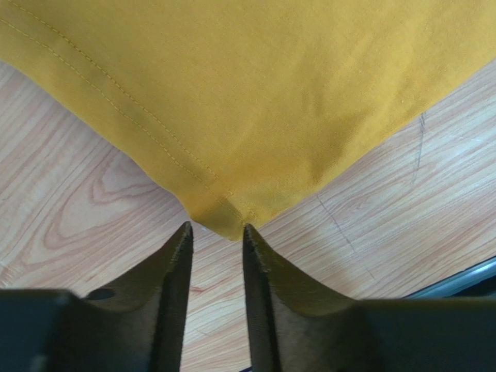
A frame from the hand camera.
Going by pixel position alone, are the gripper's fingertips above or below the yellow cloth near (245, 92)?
below

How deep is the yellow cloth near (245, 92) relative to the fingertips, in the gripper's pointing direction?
0.032 metres

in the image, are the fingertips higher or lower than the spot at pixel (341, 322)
higher

